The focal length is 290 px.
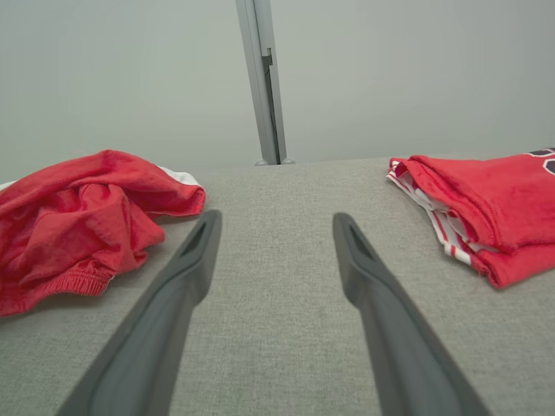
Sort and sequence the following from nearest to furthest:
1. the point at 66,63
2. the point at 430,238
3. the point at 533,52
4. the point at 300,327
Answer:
the point at 300,327 → the point at 430,238 → the point at 533,52 → the point at 66,63

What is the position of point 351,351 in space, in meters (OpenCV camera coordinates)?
(0.047, 0.090, 0.176)

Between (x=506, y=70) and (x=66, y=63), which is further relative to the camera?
(x=66, y=63)

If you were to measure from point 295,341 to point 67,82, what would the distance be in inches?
33.92

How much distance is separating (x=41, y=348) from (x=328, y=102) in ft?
2.10

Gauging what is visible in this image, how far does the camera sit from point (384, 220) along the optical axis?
278 mm

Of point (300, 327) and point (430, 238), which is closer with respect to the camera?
point (300, 327)

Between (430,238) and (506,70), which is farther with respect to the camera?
(506,70)

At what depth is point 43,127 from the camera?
790 millimetres

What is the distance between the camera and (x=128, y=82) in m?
0.69

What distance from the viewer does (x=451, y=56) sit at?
56.7 centimetres

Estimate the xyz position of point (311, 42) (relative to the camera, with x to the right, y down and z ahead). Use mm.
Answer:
(74, -353, 589)

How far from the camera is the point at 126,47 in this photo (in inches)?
25.29

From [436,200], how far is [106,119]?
813 millimetres

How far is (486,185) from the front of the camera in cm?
25.3

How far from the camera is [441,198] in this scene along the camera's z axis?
9.80 inches

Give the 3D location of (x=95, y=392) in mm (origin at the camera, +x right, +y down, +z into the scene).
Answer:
(-34, 35, 52)

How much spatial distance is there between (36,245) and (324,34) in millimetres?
607

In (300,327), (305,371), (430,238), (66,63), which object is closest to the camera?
(305,371)

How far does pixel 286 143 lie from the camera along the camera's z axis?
0.72 metres

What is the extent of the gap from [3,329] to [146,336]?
26.2cm

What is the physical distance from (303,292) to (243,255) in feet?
0.23

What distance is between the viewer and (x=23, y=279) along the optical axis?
214 millimetres
